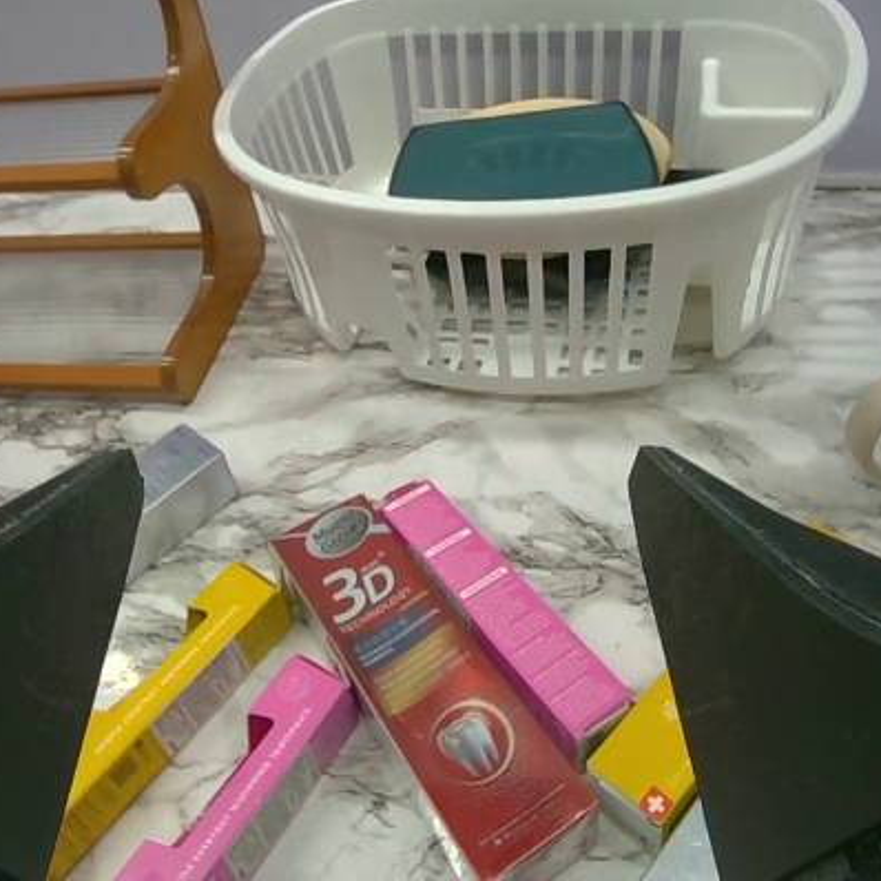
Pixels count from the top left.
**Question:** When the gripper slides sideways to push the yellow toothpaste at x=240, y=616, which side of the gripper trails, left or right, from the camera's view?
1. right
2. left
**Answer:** 1.

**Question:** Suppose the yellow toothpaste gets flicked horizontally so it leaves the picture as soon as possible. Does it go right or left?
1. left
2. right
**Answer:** 1.

